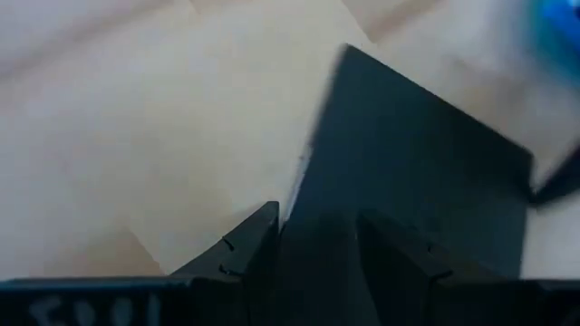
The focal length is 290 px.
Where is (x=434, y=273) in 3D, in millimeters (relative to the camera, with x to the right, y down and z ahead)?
(29, 22, 60)

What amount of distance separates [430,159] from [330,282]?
75 millimetres

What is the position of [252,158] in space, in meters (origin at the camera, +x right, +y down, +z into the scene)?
(-0.017, -0.003, 0.123)

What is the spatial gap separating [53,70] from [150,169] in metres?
0.047

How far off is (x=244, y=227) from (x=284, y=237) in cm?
3.5

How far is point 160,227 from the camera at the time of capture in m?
0.109

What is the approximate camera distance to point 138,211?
107 mm

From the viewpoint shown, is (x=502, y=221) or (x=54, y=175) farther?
(x=502, y=221)

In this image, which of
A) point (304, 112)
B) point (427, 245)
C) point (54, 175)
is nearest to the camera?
point (427, 245)

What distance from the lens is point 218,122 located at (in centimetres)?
12.2

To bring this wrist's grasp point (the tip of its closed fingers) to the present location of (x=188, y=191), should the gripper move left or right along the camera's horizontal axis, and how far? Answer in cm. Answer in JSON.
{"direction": "left", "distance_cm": 5.1}

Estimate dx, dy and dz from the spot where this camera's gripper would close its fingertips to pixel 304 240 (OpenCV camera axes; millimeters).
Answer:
(-5, 11, 7)

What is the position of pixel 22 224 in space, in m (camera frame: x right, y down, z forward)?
(-0.087, 0.019, 0.094)

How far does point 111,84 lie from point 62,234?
0.055 metres

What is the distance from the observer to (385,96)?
0.464ft

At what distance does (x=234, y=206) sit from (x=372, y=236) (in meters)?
0.057

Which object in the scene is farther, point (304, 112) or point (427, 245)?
point (304, 112)

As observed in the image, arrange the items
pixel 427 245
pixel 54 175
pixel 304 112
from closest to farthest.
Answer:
pixel 427 245
pixel 54 175
pixel 304 112

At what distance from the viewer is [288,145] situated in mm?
127

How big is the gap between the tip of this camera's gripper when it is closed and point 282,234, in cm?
1.7

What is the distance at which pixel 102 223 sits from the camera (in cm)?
10.2

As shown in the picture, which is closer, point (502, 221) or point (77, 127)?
point (77, 127)

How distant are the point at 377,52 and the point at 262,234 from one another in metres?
0.121

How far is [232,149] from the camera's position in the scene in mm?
122

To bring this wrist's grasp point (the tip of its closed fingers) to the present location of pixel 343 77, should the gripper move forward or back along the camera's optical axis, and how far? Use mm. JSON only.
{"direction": "forward", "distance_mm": 30}

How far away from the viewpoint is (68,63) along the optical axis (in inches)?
4.10

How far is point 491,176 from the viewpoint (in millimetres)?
148
